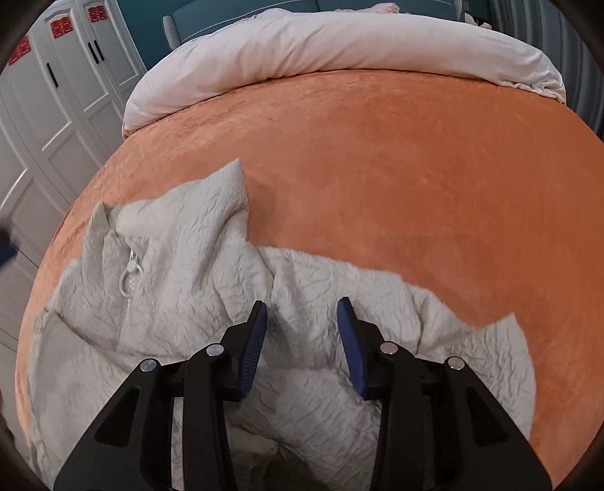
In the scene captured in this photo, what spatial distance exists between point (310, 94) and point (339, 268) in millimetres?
372

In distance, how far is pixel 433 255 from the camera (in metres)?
0.141

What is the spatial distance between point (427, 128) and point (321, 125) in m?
0.139

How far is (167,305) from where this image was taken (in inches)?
5.46

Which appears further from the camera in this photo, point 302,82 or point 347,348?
point 302,82

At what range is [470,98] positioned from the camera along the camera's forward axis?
0.289 meters

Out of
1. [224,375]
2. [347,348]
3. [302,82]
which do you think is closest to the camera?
[224,375]

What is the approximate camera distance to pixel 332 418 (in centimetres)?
8.3

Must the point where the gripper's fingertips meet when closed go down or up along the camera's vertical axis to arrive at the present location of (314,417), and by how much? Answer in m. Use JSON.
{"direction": "down", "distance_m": 0.041}

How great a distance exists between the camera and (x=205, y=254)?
0.151 meters

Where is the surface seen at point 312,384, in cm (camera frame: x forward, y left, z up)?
(9.7, -0.5, -6.5)

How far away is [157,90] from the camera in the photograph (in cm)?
53.5

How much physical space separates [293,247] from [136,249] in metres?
0.153

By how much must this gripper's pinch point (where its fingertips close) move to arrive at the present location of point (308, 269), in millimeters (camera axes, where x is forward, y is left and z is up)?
(13, -3, 23)

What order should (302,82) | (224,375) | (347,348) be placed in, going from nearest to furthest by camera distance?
(224,375) < (347,348) < (302,82)

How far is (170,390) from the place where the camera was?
0.062 m

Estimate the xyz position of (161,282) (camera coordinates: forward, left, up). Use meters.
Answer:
(0.153, 0.107, -0.027)

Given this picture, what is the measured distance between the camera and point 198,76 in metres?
0.506

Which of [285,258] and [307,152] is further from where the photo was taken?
[307,152]

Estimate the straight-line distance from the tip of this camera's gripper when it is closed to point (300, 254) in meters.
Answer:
0.038

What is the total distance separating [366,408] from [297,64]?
66.3 centimetres

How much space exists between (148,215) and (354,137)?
24.2 cm

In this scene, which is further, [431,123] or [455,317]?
[431,123]

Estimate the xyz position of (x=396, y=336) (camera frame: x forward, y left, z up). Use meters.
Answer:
(0.106, -0.048, -0.045)

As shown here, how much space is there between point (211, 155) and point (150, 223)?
0.151 meters

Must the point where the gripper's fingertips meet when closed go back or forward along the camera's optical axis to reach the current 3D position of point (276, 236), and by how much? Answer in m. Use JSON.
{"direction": "forward", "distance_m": 0.051}

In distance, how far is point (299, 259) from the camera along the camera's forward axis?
14.8 centimetres
